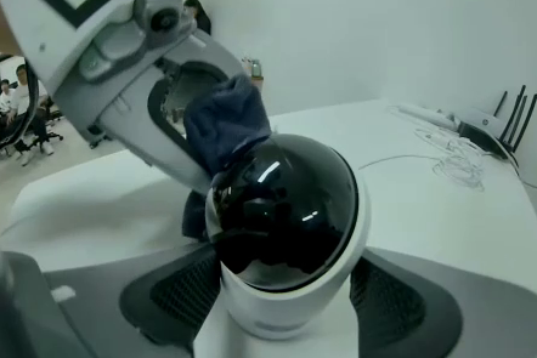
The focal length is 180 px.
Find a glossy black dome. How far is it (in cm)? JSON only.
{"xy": [283, 208], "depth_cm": 5.7}
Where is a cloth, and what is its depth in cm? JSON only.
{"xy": [226, 119], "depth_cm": 11.0}
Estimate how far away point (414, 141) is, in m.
0.39
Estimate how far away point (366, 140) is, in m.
0.36
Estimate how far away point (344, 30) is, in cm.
82.6
